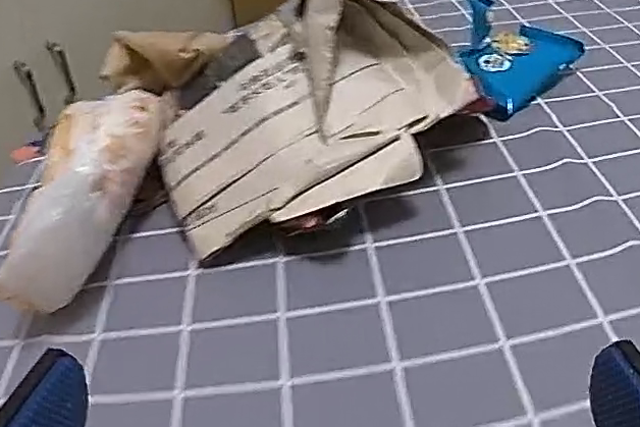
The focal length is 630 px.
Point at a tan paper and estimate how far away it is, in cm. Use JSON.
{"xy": [315, 127], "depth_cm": 27.7}
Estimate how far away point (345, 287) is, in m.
0.243
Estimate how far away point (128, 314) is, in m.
0.245
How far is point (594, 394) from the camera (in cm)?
10.9
